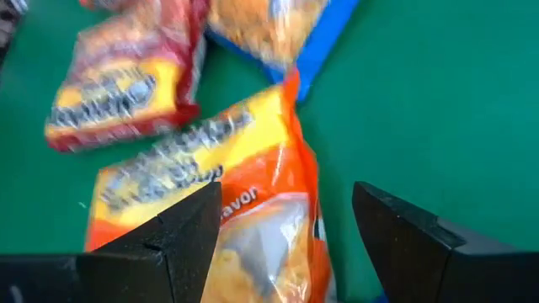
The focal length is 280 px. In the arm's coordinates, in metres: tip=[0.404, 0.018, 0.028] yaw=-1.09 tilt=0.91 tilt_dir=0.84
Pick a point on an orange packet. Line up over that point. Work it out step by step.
Orange packet: at (278, 169)
Going straight down, the gripper lands at: (293, 198)
Gap right in the picture ≈ -0.003 m
Gap up in the picture ≈ 0.009 m
Picture right, in the arm's axes = (cos(yaw), sin(yaw)) = (cos(-1.09), sin(-1.09)) = (0.462, -0.887)
Picture up, in the arm's axes = (-sin(yaw), cos(yaw)) = (0.887, 0.462)
Move = gap right × picture right + gap up × picture up = -0.003 × (0.462, -0.887) + 0.009 × (0.887, 0.462) = (0.007, 0.007) m
Target = tip + move = (0.404, 0.018) + (0.007, 0.007) = (0.411, 0.025) m
Distance to move = √(0.007² + 0.007²) = 0.010 m
Lined up before the move (within 0.02 m)? 0.010 < 0.02, so yes
